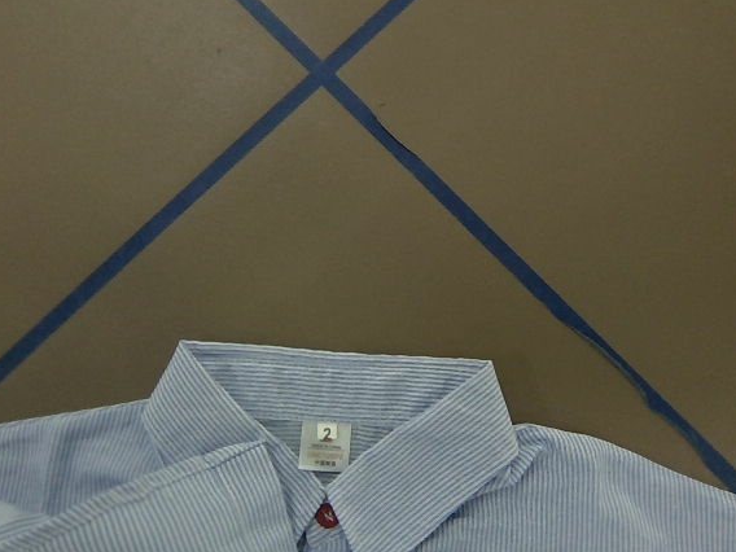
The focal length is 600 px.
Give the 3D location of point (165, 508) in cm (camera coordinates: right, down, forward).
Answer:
(-9.7, 11.2, 29.2)

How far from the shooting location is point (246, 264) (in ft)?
1.084

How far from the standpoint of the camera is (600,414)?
1.039 ft

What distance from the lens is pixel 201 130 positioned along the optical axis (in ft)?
1.118

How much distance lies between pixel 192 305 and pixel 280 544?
132mm

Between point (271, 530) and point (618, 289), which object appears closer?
point (271, 530)

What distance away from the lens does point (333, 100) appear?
34.2 centimetres

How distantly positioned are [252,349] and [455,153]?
0.512 feet

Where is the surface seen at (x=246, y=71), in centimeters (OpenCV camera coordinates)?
(-7.0, -11.8, 34.5)

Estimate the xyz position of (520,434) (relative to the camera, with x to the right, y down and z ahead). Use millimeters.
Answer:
(78, 81, 308)

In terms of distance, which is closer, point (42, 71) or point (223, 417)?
point (223, 417)

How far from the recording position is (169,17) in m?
0.350

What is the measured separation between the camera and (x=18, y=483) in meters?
0.315

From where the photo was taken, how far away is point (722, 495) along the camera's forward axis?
300mm

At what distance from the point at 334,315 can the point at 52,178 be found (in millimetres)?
176

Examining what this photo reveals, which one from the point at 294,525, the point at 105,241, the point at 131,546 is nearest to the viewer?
the point at 131,546

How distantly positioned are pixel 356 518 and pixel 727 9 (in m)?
0.356

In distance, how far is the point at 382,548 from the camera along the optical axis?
304 millimetres

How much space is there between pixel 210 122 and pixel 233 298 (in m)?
0.102

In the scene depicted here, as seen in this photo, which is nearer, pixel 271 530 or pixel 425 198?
pixel 271 530

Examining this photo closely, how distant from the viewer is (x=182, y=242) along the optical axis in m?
0.332

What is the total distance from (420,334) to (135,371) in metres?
0.154

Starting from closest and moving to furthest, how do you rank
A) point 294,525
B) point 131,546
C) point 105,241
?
point 131,546
point 294,525
point 105,241
